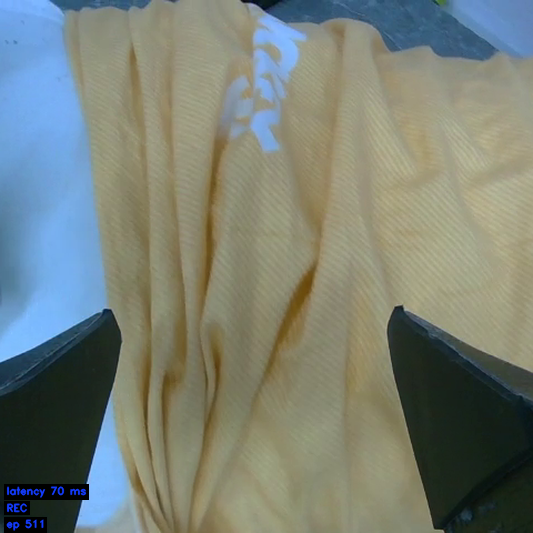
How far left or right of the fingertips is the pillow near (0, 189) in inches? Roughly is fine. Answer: left: 4 inches
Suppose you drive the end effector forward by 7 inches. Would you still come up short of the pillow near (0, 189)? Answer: nope
